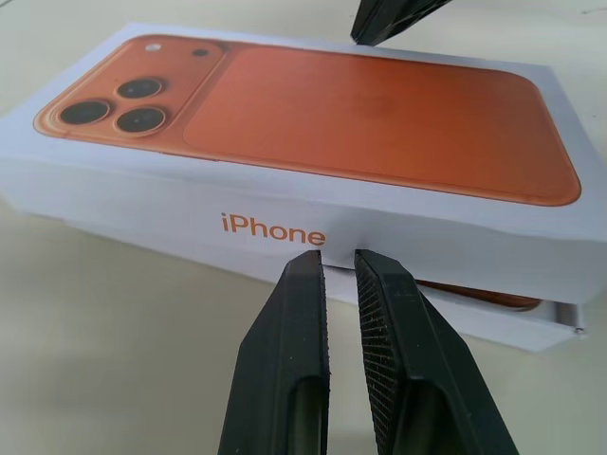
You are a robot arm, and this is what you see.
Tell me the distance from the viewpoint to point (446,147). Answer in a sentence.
The depth is 0.11 meters.

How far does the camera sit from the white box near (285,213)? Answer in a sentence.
I'd estimate 0.10 meters.

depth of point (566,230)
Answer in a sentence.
Point (566,230) sits about 0.09 meters away.

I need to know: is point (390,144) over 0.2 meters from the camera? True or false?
false

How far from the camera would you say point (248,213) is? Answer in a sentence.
It's about 0.10 meters away.

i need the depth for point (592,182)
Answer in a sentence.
Point (592,182) sits about 0.10 meters away.

